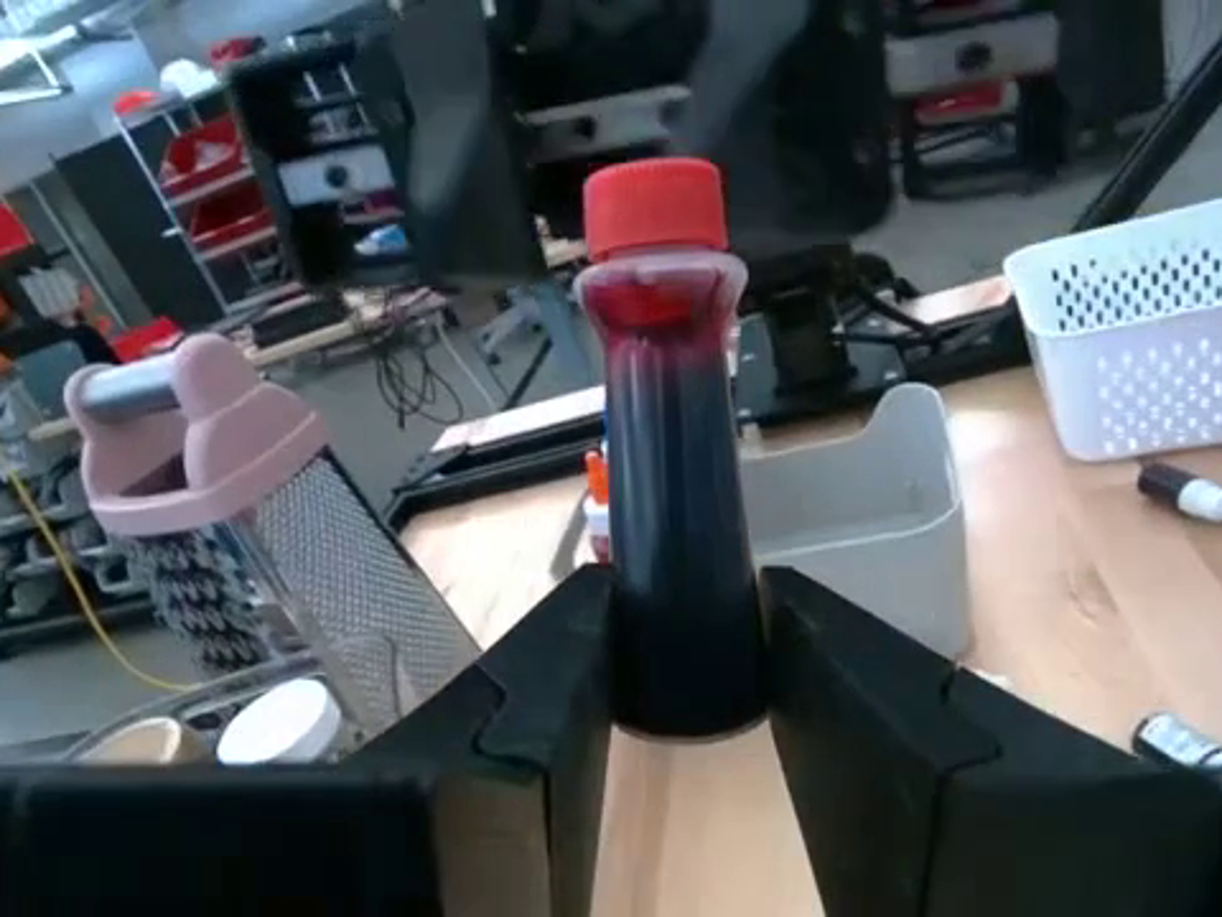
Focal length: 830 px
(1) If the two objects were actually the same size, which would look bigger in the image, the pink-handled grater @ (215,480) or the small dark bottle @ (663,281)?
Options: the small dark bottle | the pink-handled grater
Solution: the small dark bottle
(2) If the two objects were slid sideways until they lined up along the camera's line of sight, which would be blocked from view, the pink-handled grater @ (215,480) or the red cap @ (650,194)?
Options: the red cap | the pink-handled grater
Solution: the pink-handled grater
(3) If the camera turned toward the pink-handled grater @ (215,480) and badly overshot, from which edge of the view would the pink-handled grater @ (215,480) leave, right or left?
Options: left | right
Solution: right
